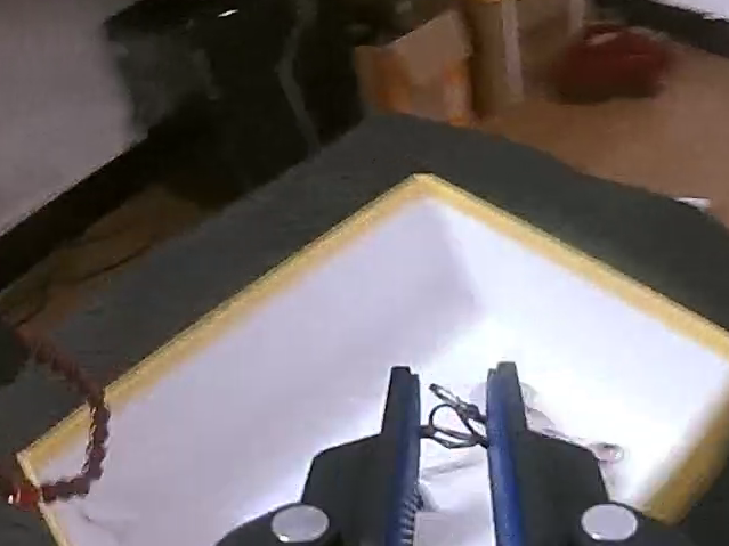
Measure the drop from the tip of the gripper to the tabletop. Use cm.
26.7 cm.

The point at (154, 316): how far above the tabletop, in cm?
0.0 cm.

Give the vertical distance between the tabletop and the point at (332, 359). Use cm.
1.7 cm.

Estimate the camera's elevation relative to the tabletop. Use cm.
37.8 cm.

